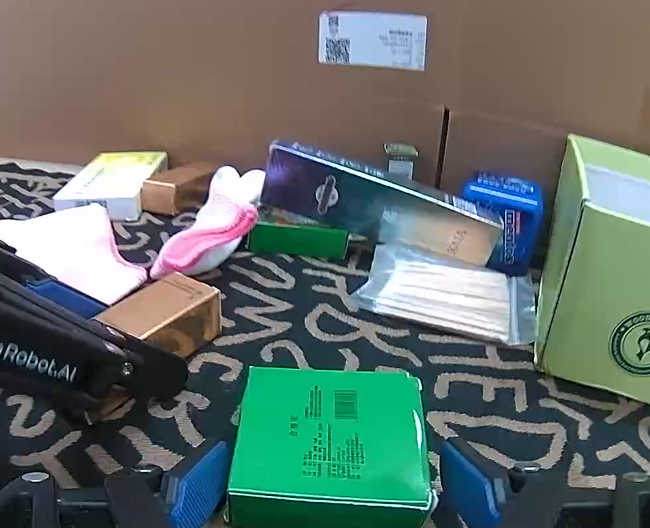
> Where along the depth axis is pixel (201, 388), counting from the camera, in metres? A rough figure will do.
0.20
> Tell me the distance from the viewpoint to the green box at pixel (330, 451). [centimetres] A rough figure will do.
13
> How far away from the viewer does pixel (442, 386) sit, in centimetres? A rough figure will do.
21
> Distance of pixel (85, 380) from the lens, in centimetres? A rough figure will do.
12
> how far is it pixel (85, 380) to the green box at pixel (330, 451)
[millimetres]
72
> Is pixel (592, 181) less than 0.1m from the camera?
no
